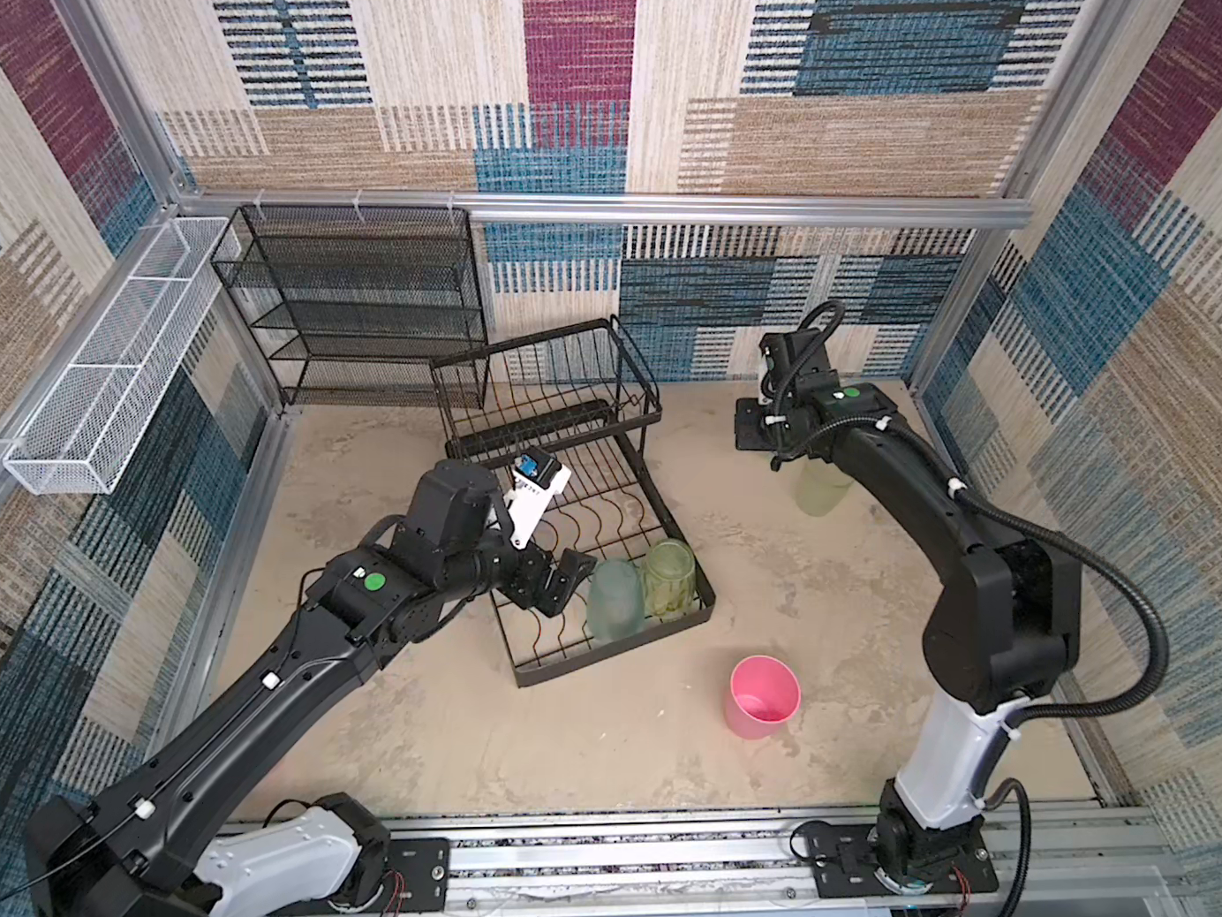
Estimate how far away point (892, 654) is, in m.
0.911
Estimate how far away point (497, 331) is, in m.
1.179
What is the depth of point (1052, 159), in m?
0.915
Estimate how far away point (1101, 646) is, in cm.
85.6
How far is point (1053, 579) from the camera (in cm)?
49.7
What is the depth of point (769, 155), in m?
0.941
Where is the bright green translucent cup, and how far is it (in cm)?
(669, 564), 89.1 cm
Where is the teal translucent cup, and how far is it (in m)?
(616, 597), 0.832 m
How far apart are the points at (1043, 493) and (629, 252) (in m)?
0.700
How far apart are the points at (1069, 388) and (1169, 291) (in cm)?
18.4
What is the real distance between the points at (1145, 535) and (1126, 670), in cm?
17.3
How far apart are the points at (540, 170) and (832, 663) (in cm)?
79.3
